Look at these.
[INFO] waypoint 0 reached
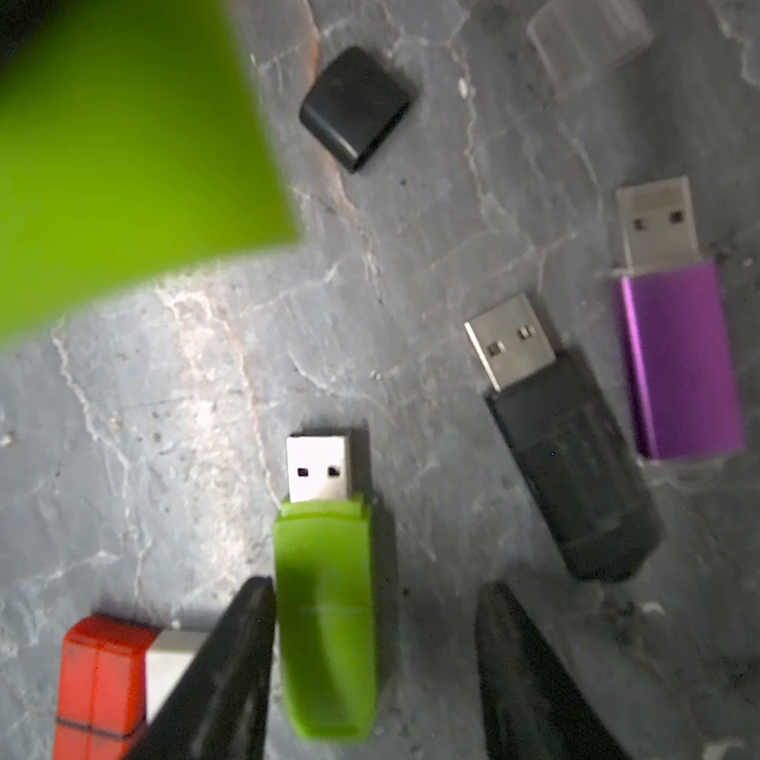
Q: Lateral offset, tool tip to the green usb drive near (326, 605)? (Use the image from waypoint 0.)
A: 0.4 inches to the left
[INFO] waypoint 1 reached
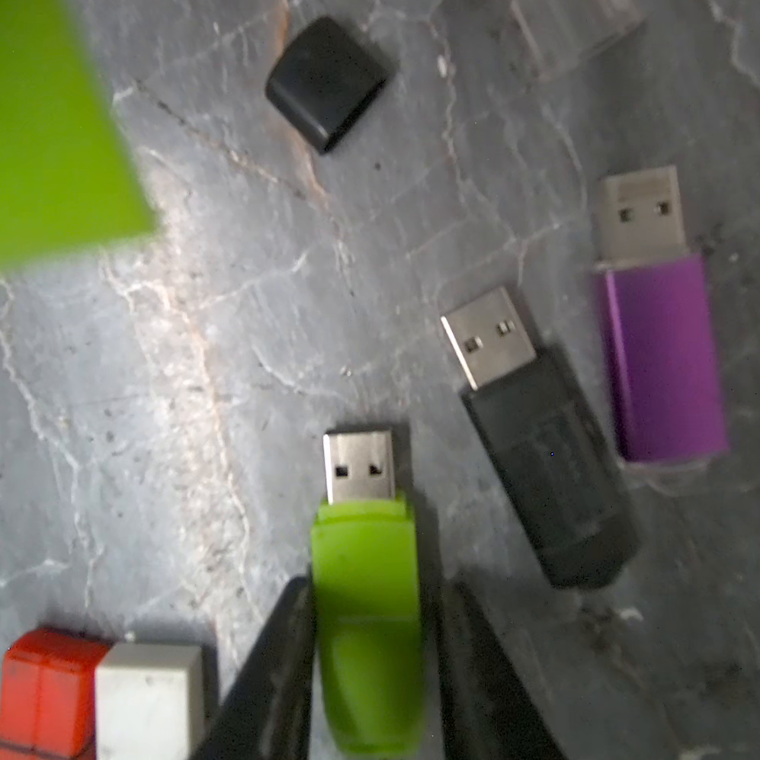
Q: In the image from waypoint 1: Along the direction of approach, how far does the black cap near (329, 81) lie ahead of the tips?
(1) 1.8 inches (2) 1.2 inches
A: 2
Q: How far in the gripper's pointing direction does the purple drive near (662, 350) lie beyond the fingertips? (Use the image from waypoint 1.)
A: 0.4 inches
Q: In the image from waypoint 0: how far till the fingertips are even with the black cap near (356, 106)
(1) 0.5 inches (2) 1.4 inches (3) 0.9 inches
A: 2
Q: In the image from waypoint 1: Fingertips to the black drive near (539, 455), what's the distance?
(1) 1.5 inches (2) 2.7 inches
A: 1
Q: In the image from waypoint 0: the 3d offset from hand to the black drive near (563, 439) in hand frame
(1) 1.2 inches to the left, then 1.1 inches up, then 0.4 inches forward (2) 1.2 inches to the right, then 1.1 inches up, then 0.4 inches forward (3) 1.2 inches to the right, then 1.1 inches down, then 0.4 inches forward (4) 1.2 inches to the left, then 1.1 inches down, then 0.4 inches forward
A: 2
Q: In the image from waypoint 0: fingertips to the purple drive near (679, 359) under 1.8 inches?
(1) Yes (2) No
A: 2
